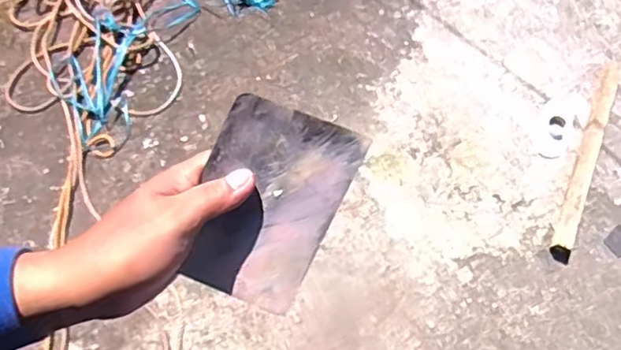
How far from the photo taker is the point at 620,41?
172.0cm

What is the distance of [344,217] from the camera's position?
1.50 metres

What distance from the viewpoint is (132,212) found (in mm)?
351

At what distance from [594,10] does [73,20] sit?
1.55m

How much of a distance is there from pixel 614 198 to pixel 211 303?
109.0 cm

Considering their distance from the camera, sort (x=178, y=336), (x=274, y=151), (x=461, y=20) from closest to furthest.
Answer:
(x=274, y=151) < (x=178, y=336) < (x=461, y=20)

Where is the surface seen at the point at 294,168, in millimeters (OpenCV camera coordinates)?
(-11, -4, 392)

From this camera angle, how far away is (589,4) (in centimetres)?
177.4

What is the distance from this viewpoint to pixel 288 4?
1.76 meters

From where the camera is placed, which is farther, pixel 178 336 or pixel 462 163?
pixel 462 163

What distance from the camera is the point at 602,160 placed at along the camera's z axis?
158.6 centimetres

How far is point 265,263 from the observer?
0.41 metres

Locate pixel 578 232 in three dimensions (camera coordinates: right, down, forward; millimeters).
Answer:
(697, 150, 1515)

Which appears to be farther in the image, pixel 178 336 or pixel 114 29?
pixel 114 29

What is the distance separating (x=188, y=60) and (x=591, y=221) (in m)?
1.20

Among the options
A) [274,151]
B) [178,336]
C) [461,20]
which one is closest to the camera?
[274,151]

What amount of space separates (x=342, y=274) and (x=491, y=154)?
519 millimetres

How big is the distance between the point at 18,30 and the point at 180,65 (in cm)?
50.1

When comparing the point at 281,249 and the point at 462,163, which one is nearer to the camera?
the point at 281,249

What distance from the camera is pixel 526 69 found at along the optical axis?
1679mm

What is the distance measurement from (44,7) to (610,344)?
1.81 meters

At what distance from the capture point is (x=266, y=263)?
408 mm

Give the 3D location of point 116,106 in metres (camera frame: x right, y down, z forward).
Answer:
(-0.534, -0.189, 1.604)
